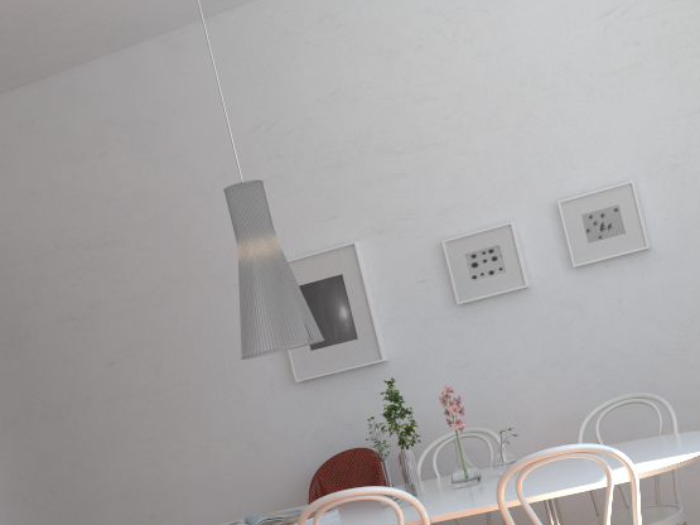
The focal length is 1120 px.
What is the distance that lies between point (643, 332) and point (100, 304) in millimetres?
2533

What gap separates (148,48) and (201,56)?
0.27m

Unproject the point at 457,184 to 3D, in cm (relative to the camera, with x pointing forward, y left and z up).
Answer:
(467, -45, 32)

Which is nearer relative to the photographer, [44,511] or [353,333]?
[353,333]

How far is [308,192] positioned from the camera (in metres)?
4.94

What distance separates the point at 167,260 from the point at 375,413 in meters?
1.21

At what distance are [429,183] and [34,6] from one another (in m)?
1.69

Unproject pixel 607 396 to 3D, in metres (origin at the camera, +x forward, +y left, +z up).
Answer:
(4.42, -1.04, -0.54)

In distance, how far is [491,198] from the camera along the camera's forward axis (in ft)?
15.1

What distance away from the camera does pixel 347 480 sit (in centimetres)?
463

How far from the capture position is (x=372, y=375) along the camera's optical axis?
4822 mm

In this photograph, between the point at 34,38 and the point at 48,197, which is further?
the point at 48,197

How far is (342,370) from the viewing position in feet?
15.8

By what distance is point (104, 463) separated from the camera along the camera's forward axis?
536 cm

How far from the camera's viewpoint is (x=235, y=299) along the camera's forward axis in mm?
5081

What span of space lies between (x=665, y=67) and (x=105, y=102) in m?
2.54

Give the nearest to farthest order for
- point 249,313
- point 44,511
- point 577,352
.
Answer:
point 249,313, point 577,352, point 44,511

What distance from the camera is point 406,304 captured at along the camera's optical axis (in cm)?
476

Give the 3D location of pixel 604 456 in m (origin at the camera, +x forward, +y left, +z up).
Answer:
(3.62, -0.84, -0.64)

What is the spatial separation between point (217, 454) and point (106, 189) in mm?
1328

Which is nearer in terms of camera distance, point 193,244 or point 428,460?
point 428,460

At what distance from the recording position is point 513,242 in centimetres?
453

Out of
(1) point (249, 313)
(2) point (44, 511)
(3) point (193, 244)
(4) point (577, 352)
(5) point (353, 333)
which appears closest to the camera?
(1) point (249, 313)
